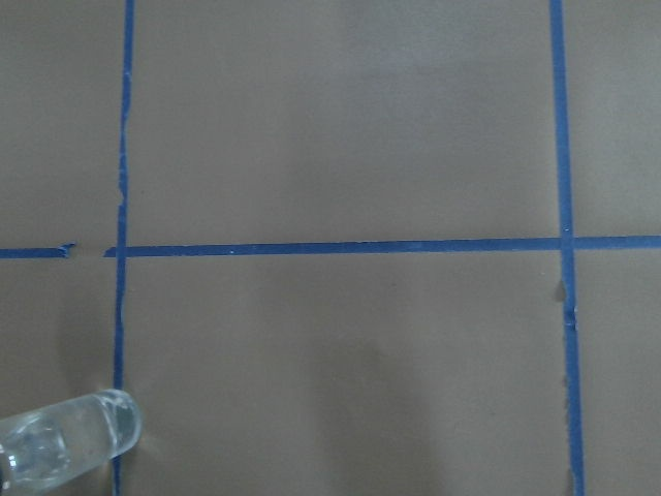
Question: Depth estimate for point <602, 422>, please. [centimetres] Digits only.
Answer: 37.7

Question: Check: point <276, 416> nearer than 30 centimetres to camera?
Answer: no

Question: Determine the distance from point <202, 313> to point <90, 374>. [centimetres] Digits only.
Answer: 12.9

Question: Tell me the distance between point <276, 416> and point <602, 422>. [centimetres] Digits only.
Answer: 26.8

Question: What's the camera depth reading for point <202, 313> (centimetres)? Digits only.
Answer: 44.3

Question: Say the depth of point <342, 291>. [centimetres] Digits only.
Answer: 42.2

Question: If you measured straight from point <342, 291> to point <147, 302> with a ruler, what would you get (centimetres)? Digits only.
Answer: 18.8

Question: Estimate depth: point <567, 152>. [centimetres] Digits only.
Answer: 39.7

